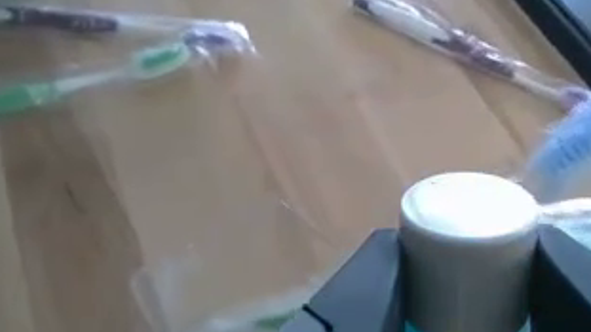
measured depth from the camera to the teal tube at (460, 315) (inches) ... 3.6
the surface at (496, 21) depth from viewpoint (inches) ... 17.4
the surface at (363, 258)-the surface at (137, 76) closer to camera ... surface at (363, 258)
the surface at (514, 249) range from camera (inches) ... 3.5
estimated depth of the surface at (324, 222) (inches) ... 12.1
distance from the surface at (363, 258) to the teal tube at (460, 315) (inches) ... 0.7
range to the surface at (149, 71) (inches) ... 13.6
